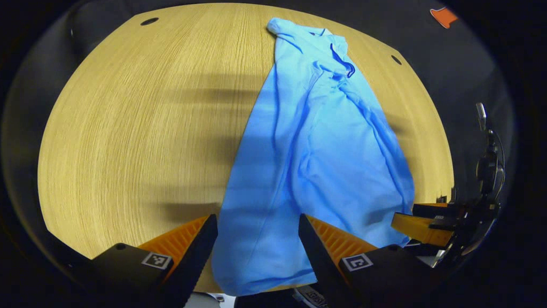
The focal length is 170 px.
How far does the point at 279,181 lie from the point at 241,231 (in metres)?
0.078

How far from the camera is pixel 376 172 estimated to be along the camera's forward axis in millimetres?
232

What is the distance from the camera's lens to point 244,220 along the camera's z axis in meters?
0.173

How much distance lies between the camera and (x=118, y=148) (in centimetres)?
15.9

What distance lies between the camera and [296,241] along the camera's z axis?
177mm

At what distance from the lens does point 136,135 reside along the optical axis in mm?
170

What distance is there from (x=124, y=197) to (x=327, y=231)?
0.745 ft

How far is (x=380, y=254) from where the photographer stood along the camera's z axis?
0.068m

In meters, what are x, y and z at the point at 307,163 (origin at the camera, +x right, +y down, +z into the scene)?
(0.042, 0.014, 0.208)

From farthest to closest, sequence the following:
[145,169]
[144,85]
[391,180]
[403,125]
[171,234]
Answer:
[403,125] > [391,180] > [144,85] > [145,169] > [171,234]

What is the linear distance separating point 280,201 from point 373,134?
200 millimetres

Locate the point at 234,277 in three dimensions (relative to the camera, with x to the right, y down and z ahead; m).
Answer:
(-0.041, 0.165, 0.146)

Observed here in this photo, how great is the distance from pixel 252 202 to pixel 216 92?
6.72 inches

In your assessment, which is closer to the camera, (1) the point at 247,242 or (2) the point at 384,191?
(1) the point at 247,242

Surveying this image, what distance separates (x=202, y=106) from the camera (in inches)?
8.05

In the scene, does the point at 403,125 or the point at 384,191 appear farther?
the point at 403,125

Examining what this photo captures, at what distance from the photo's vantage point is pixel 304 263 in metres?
0.170

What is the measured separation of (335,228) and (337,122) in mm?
176

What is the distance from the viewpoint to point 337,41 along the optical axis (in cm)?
30.6

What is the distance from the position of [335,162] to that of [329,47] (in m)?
0.290

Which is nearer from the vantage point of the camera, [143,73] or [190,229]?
[190,229]

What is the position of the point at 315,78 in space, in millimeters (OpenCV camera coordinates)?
(73, -140, 253)

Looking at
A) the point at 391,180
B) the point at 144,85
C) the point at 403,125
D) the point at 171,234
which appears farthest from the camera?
the point at 403,125
